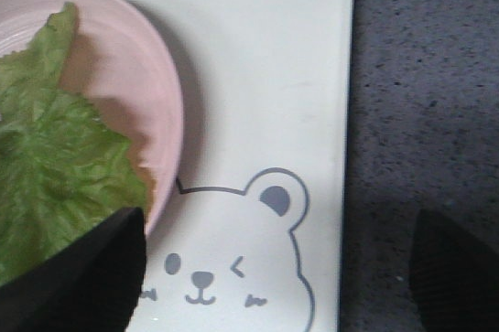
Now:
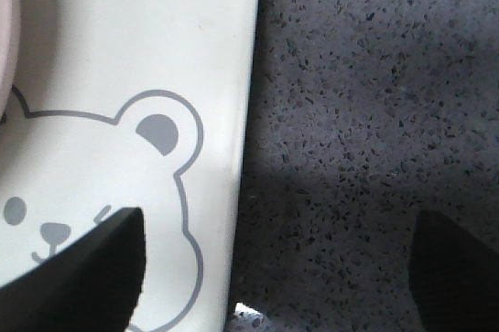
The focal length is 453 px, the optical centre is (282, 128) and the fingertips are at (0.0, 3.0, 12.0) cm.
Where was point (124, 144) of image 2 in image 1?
[251, 210]
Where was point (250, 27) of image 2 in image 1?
[342, 118]
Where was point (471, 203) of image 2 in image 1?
out of view
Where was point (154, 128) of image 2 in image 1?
[272, 196]
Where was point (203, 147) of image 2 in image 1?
[310, 209]
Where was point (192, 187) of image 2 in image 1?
[303, 240]
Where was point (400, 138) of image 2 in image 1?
[466, 195]
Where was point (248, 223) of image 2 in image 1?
[347, 267]
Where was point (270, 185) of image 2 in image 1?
[363, 236]
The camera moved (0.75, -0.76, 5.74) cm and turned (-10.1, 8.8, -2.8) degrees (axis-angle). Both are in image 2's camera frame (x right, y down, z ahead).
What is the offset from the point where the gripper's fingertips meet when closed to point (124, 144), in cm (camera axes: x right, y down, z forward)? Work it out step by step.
Same point in image 1: (251, 210)
Lens distortion: small
With the camera's turn undone = (251, 210) rotated by (10.1, -8.8, 2.8) degrees = (179, 127)
Disparity in x = 179 - 124 = 55 px
Pixels from centre = 179 - 282 = -103 px
Depth = (focal length * move right - pixels from centre * move ahead) / disparity = (453 * 0.75 - (-103) * 5.74) / 55 = (339.75 - (-591.22)) / 55 = 930.97 / 55 = 16.9 cm
Right of the camera = (x - centre x) * depth / focal length = (124 - 282) * 16.9 / 453 = -5.9 cm
Down from the camera = (y - centre y) * depth / focal length = (144 - 128) * 16.9 / 453 = 0.6 cm
Offset = (right, down, depth) - fingertips = (-5.9, 0.6, 16.9) - (0.0, 3.0, 12.0) = (-5.9, -2.4, 4.9) cm
Would the fingertips close on that exact spot? no
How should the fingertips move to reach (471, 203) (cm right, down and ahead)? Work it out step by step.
Same point in image 1: out of view, so can't triangulate
Depth: about 16.3 cm
Right of the camera = (x - centre x) * depth / focal length = (471 - 282) * 16.3 / 453 = 6.8 cm
Down from the camera = (y - centre y) * depth / focal length = (203 - 128) * 16.3 / 453 = 2.7 cm
Offset = (right, down, depth) - fingertips = (6.8, 2.7, 16.3) - (0.0, 3.0, 12.0) = (6.8, -0.3, 4.3) cm
Would the fingertips close on that exact spot? no
